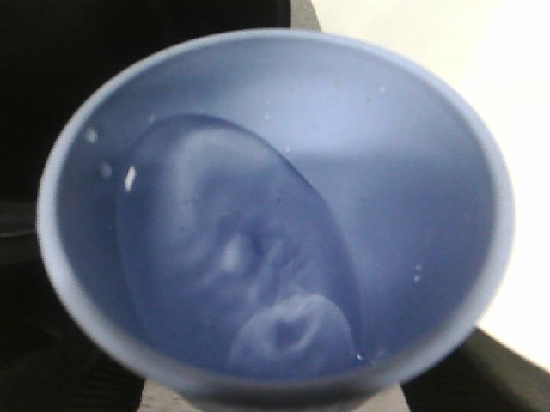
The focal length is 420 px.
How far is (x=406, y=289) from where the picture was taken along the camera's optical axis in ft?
0.385

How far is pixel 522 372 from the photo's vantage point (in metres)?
0.072

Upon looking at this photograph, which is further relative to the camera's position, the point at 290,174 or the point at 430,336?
the point at 290,174

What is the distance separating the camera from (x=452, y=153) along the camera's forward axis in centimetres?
10.6

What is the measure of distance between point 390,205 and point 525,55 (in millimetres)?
229

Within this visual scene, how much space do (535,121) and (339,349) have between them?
24.6 cm

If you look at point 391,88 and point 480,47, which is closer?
point 391,88

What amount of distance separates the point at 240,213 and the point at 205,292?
0.090ft

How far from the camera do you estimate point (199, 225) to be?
132mm

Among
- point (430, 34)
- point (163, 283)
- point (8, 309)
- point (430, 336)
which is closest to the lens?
point (430, 336)

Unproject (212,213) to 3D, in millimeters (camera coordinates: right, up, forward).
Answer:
(-21, -5, 134)

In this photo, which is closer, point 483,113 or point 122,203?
point 122,203

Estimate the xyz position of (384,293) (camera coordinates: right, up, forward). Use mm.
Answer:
(32, -29, 128)

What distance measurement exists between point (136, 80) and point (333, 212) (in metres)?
0.075

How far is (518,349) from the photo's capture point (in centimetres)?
36.0

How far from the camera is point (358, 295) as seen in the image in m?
0.139

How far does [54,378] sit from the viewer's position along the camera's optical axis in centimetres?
7.3

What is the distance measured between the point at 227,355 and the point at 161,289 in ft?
0.103

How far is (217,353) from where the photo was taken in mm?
132

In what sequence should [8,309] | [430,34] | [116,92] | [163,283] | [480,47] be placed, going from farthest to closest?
[430,34] > [480,47] > [8,309] > [163,283] > [116,92]

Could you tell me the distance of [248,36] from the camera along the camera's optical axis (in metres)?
0.112

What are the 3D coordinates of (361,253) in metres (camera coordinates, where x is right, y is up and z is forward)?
(0.027, -0.019, 0.138)

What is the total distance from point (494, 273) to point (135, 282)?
90mm
